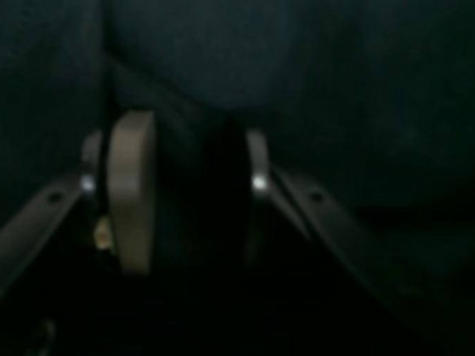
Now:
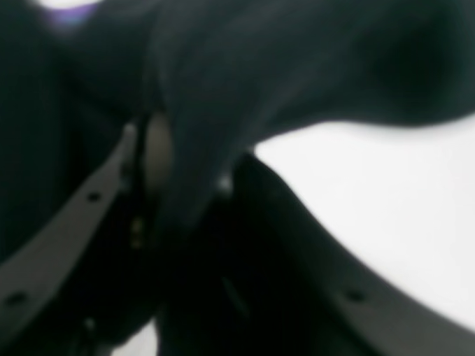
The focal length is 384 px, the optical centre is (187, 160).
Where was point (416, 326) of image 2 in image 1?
on the gripper
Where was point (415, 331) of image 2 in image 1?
on the gripper
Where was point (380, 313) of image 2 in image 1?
on the gripper
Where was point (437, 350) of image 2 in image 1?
on the gripper
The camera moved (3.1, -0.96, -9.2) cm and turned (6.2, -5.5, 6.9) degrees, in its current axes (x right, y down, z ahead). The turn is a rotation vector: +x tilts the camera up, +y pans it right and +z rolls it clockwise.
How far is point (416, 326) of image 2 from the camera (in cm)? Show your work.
Match in image 1: it moves with the camera, so can't triangulate
Depth ≈ 5.2 cm
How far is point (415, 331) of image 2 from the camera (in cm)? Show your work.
Match in image 1: it moves with the camera, so can't triangulate
Depth ≈ 5.2 cm
